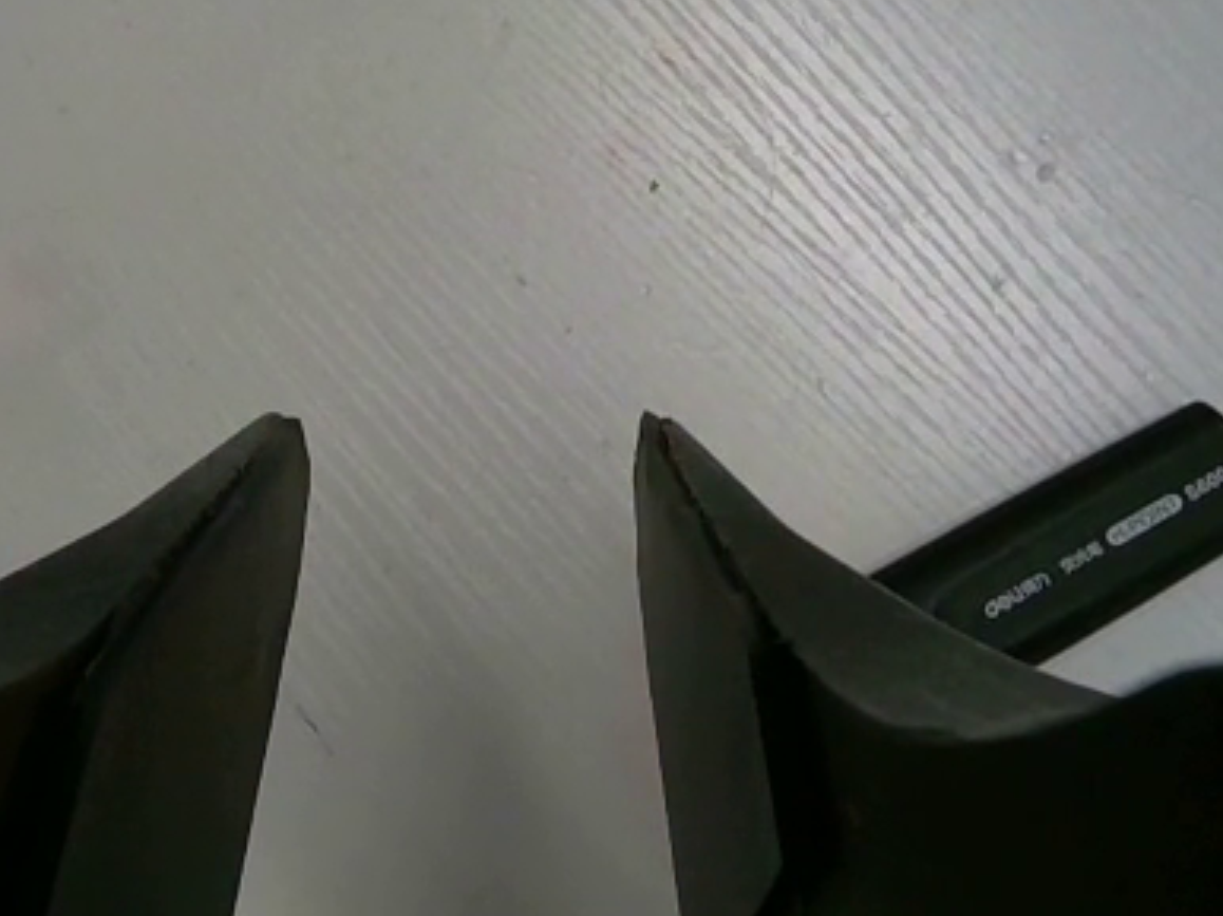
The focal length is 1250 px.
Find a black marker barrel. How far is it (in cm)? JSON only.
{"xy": [1075, 540], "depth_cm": 21.2}
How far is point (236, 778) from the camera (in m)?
0.115
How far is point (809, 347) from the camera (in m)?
0.236
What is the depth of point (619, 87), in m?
0.249
